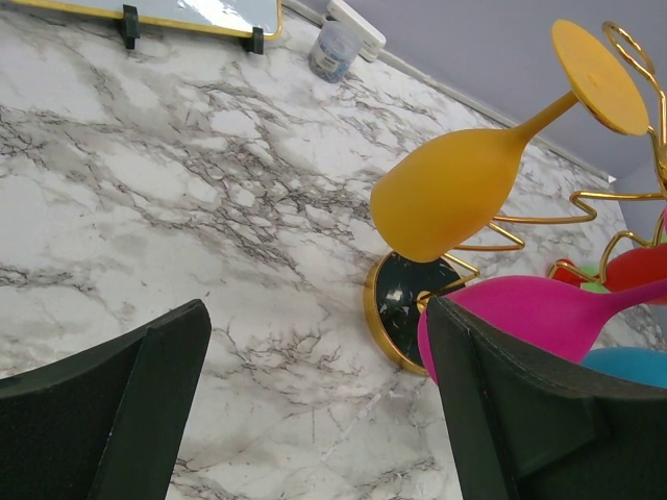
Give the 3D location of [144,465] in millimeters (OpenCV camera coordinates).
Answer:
(-46, 50, 97)

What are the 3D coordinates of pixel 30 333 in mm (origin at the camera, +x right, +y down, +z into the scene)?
(-230, 59, 303)

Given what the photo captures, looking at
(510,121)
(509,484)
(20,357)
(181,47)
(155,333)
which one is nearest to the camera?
(509,484)

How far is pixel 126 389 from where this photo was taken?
89 millimetres

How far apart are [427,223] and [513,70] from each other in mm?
584

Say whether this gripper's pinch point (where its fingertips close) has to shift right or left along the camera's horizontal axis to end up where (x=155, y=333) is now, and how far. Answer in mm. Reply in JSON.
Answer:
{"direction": "left", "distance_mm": 40}

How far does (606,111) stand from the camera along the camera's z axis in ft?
0.652

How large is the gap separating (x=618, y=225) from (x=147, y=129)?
90.1 centimetres

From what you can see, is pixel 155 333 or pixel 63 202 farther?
pixel 63 202

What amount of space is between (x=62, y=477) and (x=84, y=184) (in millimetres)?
360

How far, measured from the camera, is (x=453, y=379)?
11.8 centimetres

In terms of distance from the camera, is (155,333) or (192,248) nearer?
(155,333)

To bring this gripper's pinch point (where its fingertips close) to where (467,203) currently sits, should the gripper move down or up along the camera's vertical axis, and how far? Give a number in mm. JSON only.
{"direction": "up", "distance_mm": 53}

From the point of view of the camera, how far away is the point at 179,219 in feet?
1.295

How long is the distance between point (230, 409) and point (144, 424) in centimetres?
27.3

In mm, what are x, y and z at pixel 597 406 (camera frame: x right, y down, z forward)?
(35, 20, 55)

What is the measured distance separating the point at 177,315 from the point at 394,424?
0.352m

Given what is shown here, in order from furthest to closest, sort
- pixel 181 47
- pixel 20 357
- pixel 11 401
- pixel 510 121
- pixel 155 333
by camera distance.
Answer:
pixel 510 121
pixel 181 47
pixel 20 357
pixel 155 333
pixel 11 401

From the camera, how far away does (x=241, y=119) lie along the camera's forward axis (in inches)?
18.87

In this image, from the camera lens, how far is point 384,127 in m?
0.602

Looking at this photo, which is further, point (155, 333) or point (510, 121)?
point (510, 121)

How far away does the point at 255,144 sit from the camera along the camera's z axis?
1.558ft

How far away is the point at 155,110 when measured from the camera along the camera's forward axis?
1.406 ft

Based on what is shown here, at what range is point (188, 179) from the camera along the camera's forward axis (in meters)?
0.415

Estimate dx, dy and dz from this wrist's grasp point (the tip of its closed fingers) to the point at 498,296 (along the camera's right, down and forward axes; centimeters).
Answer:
(10.7, 0.7, 10.2)

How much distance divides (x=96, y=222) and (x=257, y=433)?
233 mm

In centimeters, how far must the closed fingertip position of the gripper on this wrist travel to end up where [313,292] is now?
28.6
